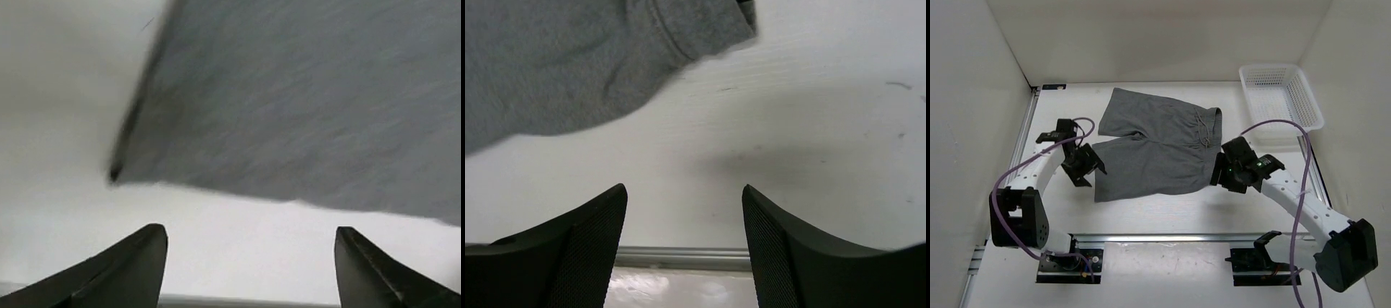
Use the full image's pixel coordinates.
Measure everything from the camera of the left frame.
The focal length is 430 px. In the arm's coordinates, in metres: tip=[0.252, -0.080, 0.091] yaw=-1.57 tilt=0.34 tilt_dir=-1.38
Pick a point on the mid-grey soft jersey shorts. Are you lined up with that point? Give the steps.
Mid-grey soft jersey shorts: pixel (391, 63)
Going straight down, the gripper lands at: (195, 101)
Offset right in the image ~ 0.104 m
Offset up in the image ~ 0.001 m
Image right, in the arm's axes = (cos(yaw), sin(yaw)) = (cos(-1.57), sin(-1.57)) = (0.001, -1.000)
Image up, in the arm's axes = (-sin(yaw), cos(yaw)) = (1.000, 0.001)
Move = offset right * image right + offset up * image up = 0.104 * (0.001, -1.000) + 0.001 * (1.000, 0.001) = (0.001, -0.104) m
Target = tip + move = (0.252, -0.080) + (0.001, -0.104) = (0.253, -0.184) m
Length of the move = sqrt(0.001**2 + (-0.104)**2) = 0.104 m
Lined up (within 0.02 m)? 0.104 >= 0.02, so no
